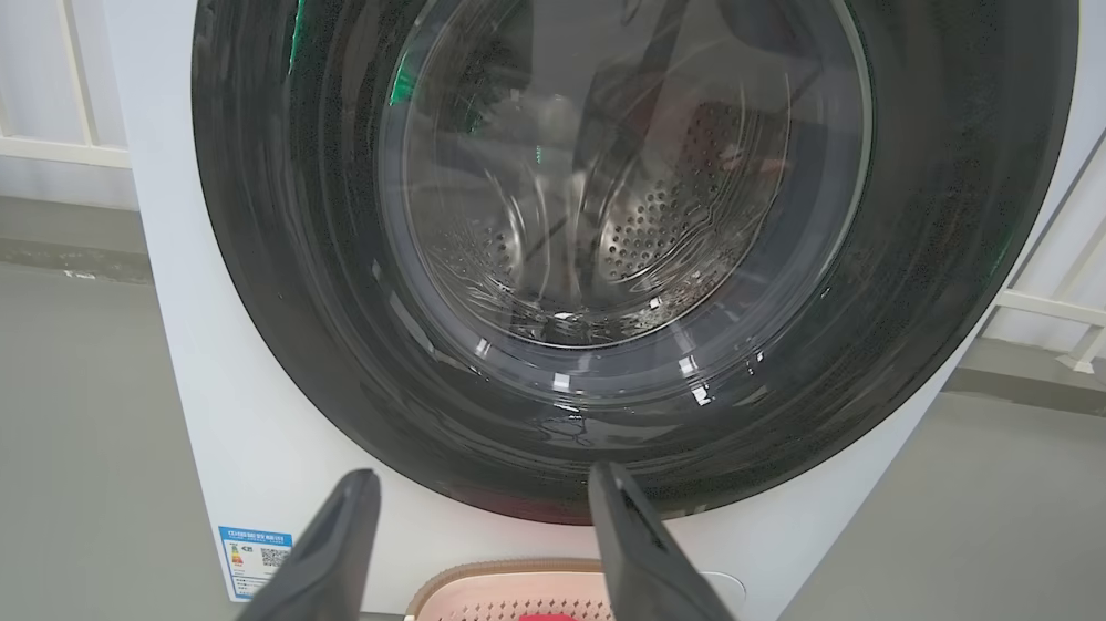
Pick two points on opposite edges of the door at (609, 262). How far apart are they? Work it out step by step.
Real span: about 45.4 cm
Endpoints: (224, 262), (1014, 262)
Apparent span = 1014 - 224 = 790 px
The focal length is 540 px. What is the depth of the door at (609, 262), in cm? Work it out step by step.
Depth = focal length * real span / apparent span = 540 * 45.4 / 790 = 31.0 cm
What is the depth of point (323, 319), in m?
0.33
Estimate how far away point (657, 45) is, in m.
0.29
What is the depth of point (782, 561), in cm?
51.4
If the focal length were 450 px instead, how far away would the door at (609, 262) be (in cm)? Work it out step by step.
Depth = focal length * real span / apparent span = 450 * 45.4 / 790 = 25.9 cm
